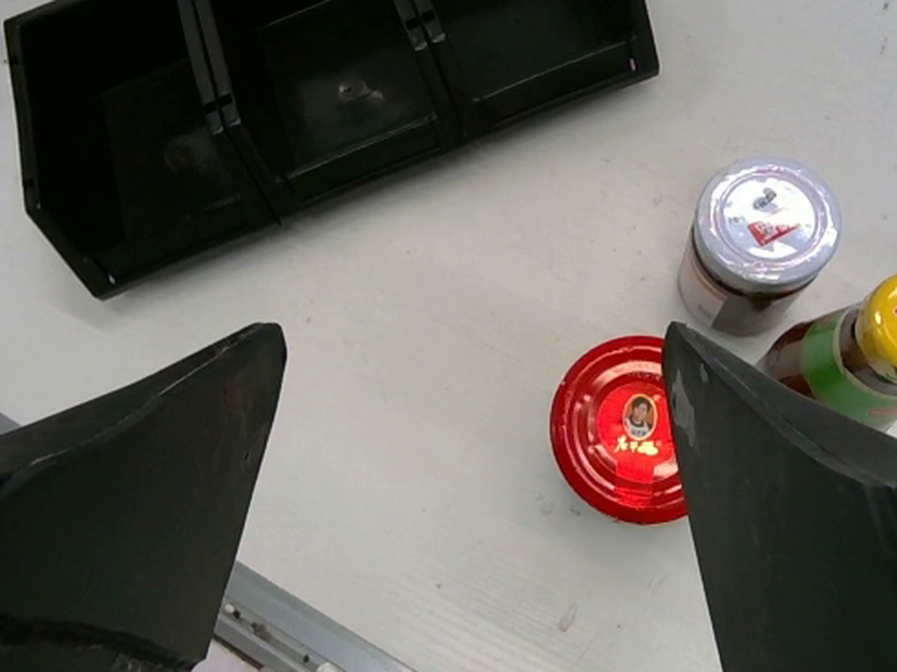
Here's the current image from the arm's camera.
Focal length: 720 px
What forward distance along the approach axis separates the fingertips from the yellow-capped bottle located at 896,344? roughly 0.025 m
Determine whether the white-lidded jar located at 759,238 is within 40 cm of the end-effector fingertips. yes
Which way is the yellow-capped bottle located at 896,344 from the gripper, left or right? right
